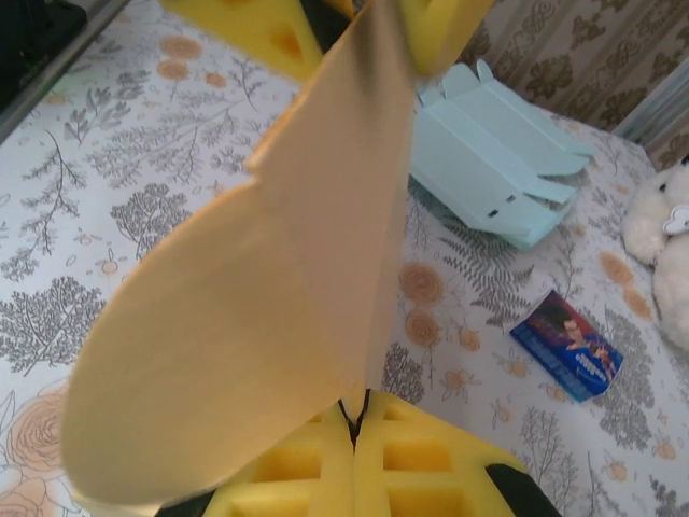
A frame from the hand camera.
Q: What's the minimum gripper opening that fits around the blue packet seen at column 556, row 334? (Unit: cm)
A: Close to 5.1 centimeters.
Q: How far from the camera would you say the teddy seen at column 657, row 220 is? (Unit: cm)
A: I'd estimate 42.8 centimeters.
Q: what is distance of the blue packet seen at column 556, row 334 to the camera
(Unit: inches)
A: I'd estimate 12.4 inches.
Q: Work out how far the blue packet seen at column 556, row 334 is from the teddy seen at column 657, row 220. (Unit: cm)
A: Best guess: 22.0 centimeters.
